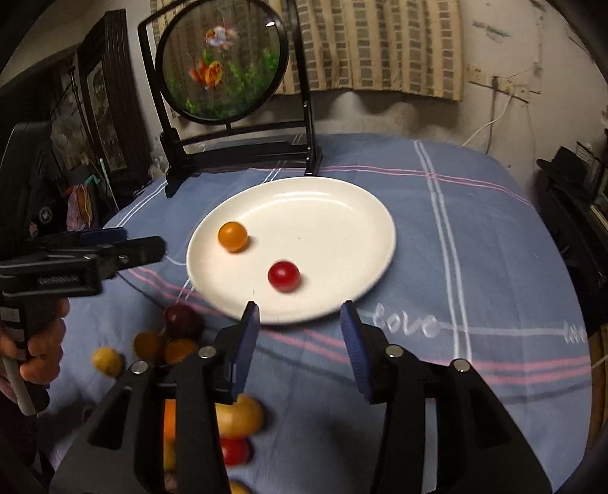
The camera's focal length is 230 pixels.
Going straight from the small orange fruit near (233, 236) to the small red fruit near (283, 275) covers 97 millimetres.
Going straight from the white plate near (323, 212) to the round goldfish panel near (222, 64) covers 351 millimetres.
The real width of the small red fruit near (283, 275) is roughly 32 millimetres.
The width of the small orange fruit near (233, 236) is 39 millimetres.
In this photo, of the small red fruit near (283, 275) and the round goldfish panel near (222, 64), the more distant one is the round goldfish panel.
Of the white plate near (323, 212) and the small orange fruit near (233, 236), the one in front from the camera's view is the small orange fruit.
